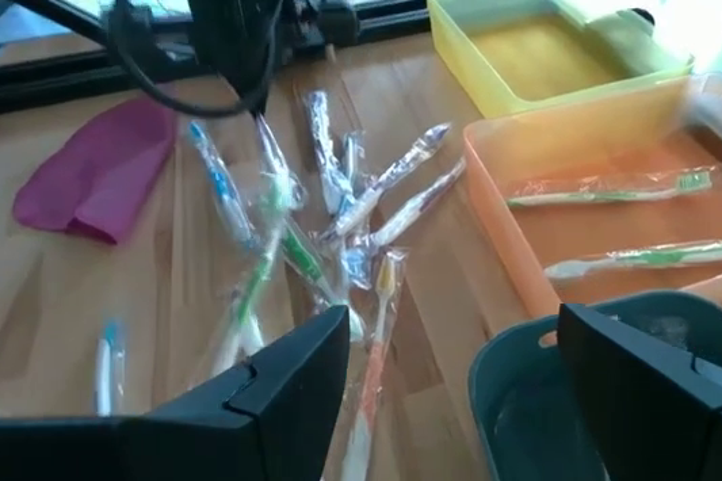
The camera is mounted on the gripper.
If I push the orange bin at (690,122) from its left side, will it move toward the centre or away from the centre of the photo?
away from the centre
Suppose a fan blew on the toothbrush at (711,251) from the side that faces the centre of the picture. Which way would it get pushed, right or left?
right
If I push the toothbrush at (711,251) from its left side, will it move away from the centre or toward the centre of the photo?
away from the centre
